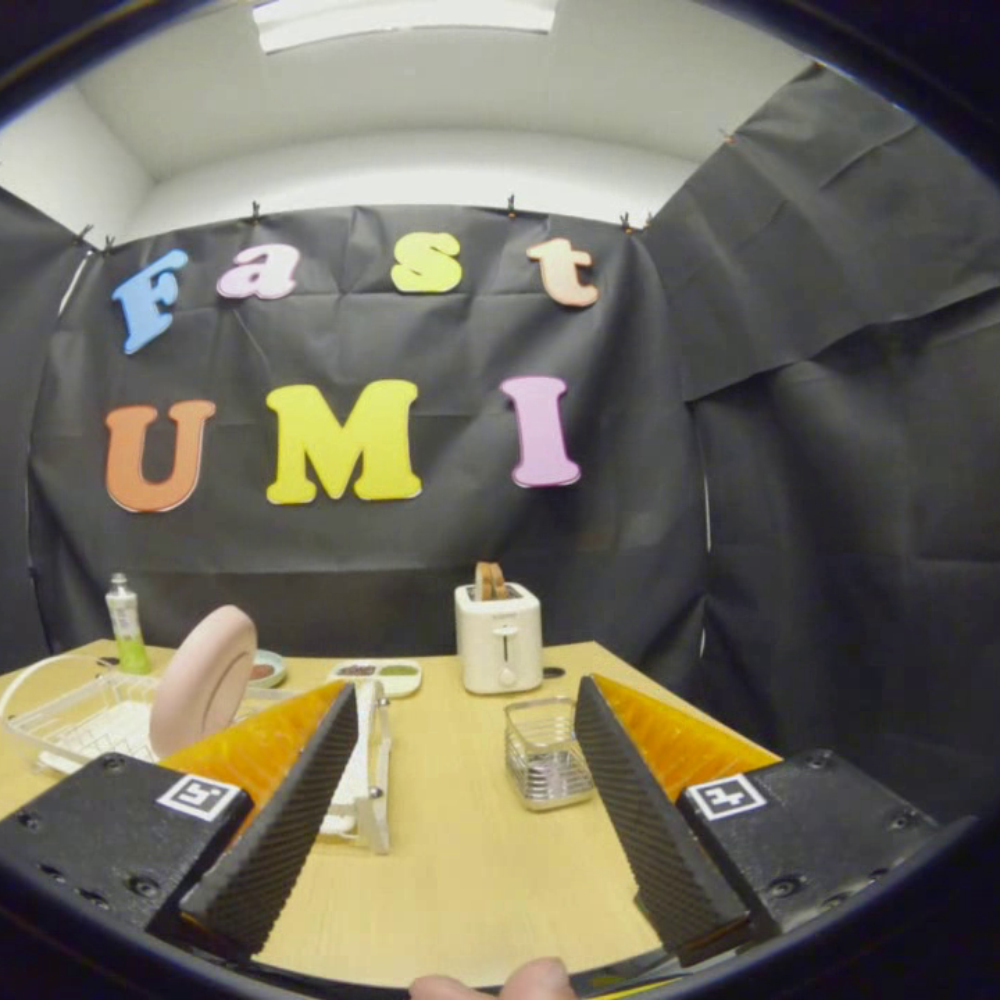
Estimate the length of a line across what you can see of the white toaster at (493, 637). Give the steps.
Real size ≈ 12.6 cm
Edge pixels: (457, 640), (541, 635)
Apparent size = √((541 − 457)² + (640 − 635)²) = 84 px
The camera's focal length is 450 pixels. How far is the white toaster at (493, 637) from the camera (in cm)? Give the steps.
Distance from the camera = focal length × real size ÷ apparent size = 450 × 12.6 ÷ 84 = 67.5 cm
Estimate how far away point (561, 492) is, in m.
1.041
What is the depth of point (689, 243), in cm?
92.4
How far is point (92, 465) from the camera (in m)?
0.817
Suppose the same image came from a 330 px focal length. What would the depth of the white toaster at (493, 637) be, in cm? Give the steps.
Distance from the camera = focal length × real size ÷ apparent size = 330 × 12.6 ÷ 84 = 49.5 cm
